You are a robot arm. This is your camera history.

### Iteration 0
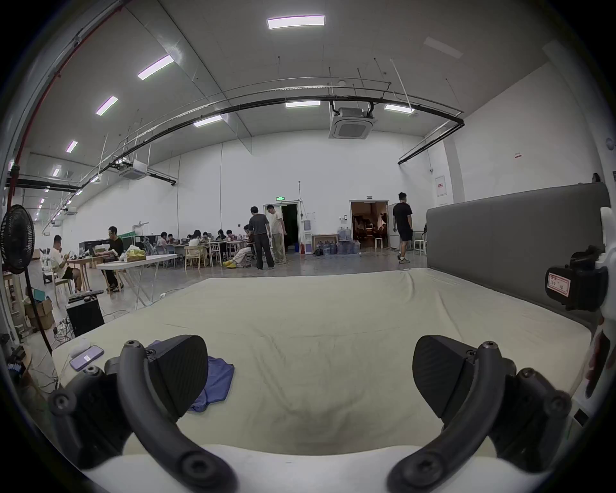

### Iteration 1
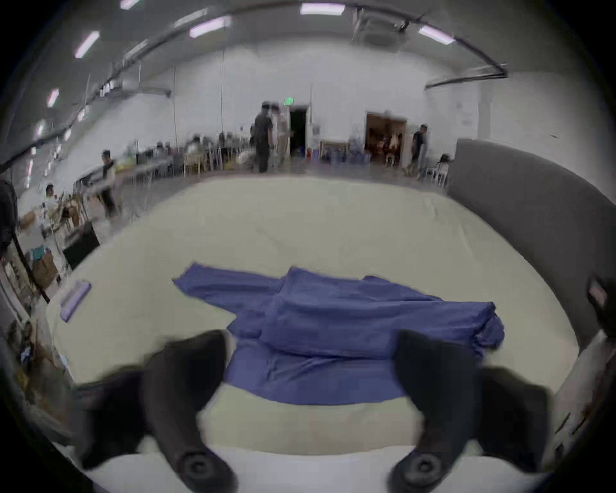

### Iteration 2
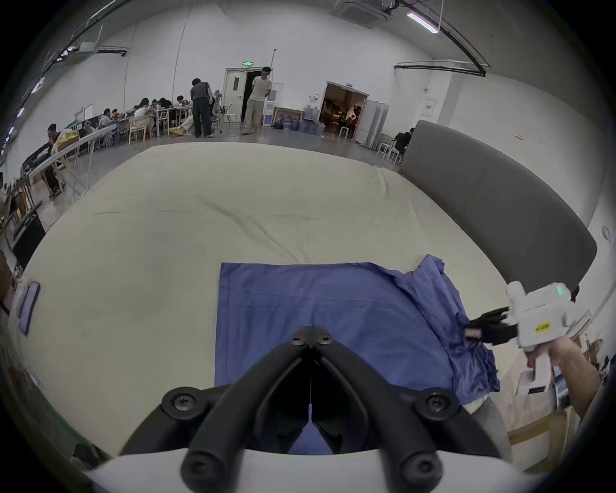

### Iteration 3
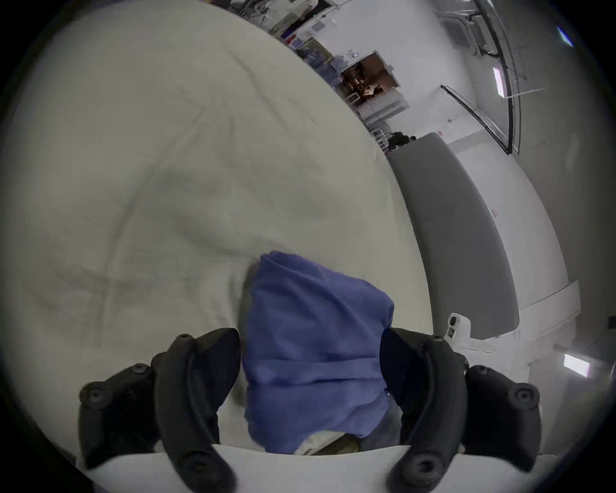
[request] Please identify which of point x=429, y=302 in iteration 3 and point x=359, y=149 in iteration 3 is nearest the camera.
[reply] point x=359, y=149 in iteration 3
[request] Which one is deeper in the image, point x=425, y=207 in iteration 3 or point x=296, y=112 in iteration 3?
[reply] point x=425, y=207 in iteration 3
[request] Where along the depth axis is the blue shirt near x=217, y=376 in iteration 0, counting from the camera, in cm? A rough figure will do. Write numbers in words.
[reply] thirty-four centimetres
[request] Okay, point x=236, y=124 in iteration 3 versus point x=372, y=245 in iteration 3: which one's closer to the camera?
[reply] point x=236, y=124 in iteration 3
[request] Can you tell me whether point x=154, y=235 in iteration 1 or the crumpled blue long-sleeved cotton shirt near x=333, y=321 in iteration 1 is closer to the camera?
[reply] the crumpled blue long-sleeved cotton shirt near x=333, y=321 in iteration 1
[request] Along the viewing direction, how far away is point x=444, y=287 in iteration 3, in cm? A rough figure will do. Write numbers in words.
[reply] seventy-eight centimetres
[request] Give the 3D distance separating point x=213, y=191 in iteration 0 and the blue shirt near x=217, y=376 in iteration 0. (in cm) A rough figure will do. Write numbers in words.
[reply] eight hundred twenty-two centimetres
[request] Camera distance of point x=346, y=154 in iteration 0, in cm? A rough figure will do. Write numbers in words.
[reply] six hundred eighty-seven centimetres
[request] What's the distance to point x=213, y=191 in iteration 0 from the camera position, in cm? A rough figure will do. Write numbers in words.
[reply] seven hundred four centimetres
